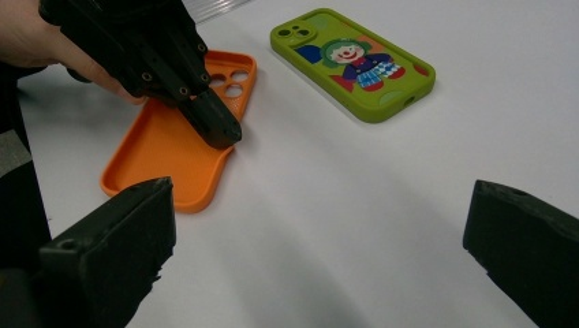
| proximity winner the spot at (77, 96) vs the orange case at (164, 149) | the orange case at (164, 149) |
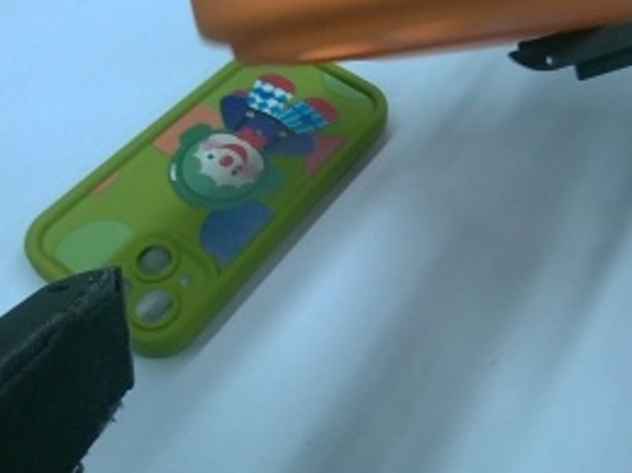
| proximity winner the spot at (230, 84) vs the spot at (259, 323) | the spot at (259, 323) |
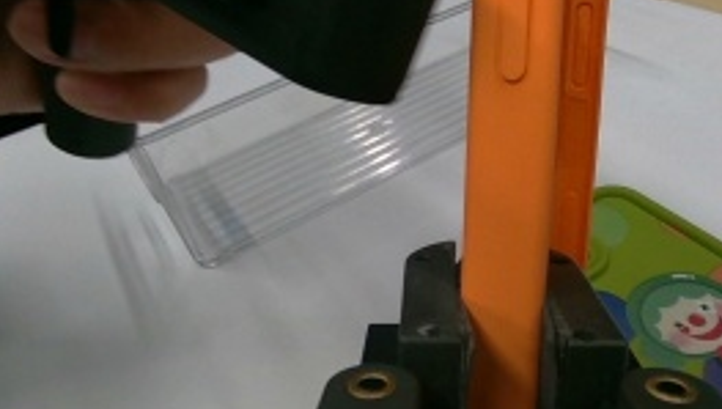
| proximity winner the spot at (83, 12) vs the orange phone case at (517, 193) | the orange phone case at (517, 193) |
